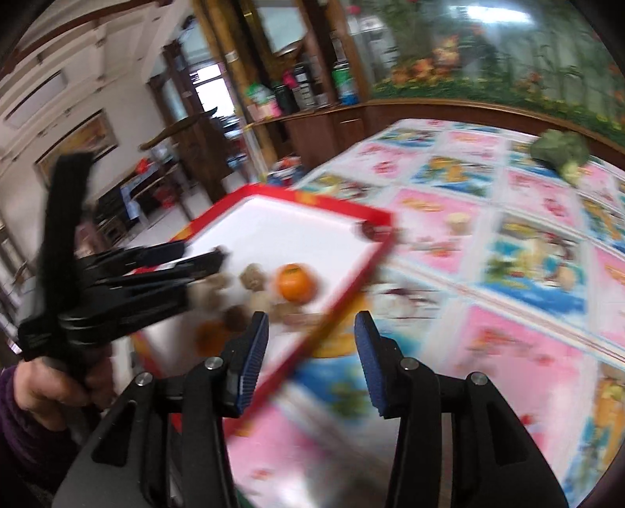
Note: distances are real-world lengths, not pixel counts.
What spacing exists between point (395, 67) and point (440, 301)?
1.447 meters

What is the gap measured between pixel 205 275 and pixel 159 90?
5.209m

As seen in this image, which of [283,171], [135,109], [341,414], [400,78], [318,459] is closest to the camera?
[318,459]

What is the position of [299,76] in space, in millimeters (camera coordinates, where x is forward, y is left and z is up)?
(1460, 96, 1335)

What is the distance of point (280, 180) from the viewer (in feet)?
5.768

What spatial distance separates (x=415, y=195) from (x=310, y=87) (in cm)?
170.4

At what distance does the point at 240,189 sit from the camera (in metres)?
0.372

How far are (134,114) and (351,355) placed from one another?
17.403 ft

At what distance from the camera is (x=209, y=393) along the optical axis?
59 mm

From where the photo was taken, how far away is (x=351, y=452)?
0.352 ft

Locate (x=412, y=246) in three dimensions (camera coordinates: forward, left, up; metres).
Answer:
(0.228, -0.099, 0.007)

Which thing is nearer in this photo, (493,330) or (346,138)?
(493,330)

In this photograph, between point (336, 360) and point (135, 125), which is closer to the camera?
point (336, 360)

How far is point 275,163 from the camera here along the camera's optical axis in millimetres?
2033

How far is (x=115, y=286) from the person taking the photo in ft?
0.341

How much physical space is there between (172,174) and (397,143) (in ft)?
12.456

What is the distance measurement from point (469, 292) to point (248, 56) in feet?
7.499

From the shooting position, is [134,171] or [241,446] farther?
[134,171]

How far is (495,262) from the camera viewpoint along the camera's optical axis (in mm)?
179

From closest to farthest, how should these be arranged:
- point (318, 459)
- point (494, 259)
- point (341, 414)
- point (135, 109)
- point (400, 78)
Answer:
1. point (318, 459)
2. point (341, 414)
3. point (494, 259)
4. point (400, 78)
5. point (135, 109)

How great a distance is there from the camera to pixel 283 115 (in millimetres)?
1569

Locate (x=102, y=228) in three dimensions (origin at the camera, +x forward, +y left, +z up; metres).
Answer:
(2.692, 3.260, 0.414)

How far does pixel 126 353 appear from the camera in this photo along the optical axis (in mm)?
207
